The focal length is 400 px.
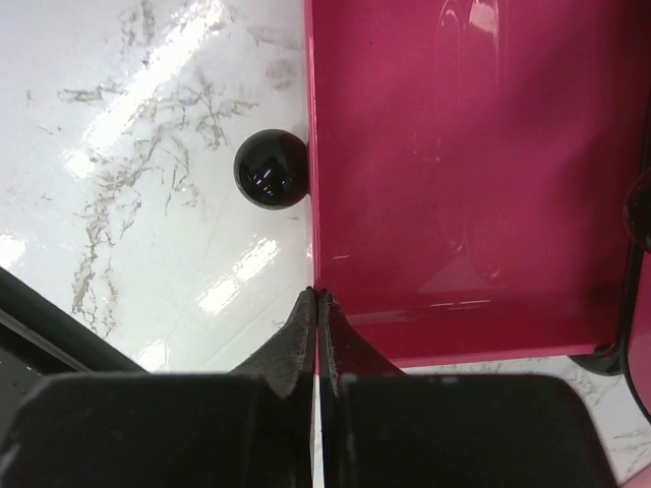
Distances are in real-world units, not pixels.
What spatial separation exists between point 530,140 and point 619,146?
43 millimetres

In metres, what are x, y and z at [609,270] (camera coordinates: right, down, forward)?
(0.144, 0.013, 0.199)

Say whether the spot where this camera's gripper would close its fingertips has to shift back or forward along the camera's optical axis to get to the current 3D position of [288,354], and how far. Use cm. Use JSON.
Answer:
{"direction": "back", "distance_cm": 6.1}

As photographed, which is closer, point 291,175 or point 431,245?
point 291,175

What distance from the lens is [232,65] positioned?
176mm

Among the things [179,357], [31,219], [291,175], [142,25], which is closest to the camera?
[291,175]

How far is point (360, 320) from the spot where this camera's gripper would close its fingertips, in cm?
5.4

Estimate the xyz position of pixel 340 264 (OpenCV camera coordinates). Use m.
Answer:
(0.008, 0.009, 0.190)

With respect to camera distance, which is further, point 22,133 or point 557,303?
point 557,303

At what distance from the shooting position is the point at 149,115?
0.595ft

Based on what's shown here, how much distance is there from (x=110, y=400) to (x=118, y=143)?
181mm

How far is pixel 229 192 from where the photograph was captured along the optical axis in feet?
0.644

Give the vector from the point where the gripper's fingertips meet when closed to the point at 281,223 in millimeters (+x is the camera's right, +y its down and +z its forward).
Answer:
(-20, -32, 55)

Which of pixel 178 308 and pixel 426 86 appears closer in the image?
pixel 426 86

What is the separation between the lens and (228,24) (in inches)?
6.72

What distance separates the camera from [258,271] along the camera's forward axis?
21.3 centimetres

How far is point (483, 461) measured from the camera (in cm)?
3.0

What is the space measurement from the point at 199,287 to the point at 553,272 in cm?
18.3

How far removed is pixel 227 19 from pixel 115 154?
0.080 meters

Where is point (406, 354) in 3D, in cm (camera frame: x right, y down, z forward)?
(3.7, 4.8, 17.6)

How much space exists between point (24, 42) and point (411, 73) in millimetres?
166

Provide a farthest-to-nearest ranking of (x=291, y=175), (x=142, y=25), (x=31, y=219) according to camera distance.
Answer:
(x=31, y=219) → (x=142, y=25) → (x=291, y=175)

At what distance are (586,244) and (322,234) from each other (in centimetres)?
13.1

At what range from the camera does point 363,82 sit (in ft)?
0.565

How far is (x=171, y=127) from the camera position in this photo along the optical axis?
18.4cm

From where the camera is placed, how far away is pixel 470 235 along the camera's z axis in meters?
0.193

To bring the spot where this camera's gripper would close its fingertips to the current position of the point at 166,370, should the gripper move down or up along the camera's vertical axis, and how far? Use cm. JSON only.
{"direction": "down", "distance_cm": 5.3}
